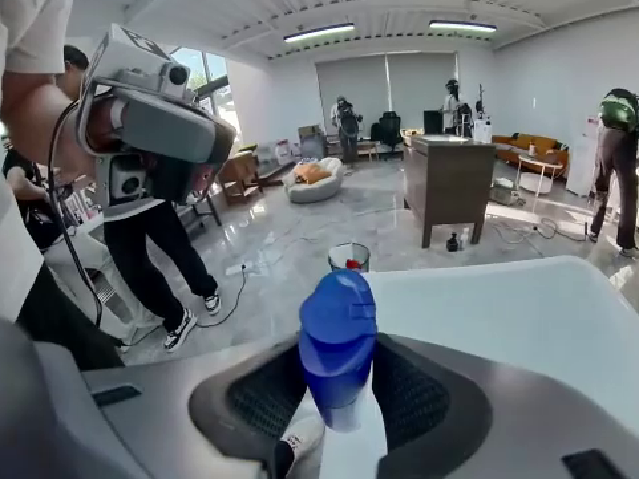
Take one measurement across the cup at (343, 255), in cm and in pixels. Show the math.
Physical span ≈ 24.3 cm
Edge pixels: (329, 254), (370, 257)
Span in pixels = √((370 - 329)² + (257 - 254)²) = 41 px
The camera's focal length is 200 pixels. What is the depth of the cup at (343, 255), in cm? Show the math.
Distance from the camera = focal length × physical span / span in pixels = 200 × 24.3 / 41 = 118.5 cm
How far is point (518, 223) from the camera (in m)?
1.54
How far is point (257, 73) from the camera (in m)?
4.11
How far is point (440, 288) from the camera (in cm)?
43.1
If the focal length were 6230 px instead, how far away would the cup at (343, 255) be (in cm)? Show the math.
Distance from the camera = focal length × physical span / span in pixels = 6230 × 24.3 / 41 = 3692.4 cm
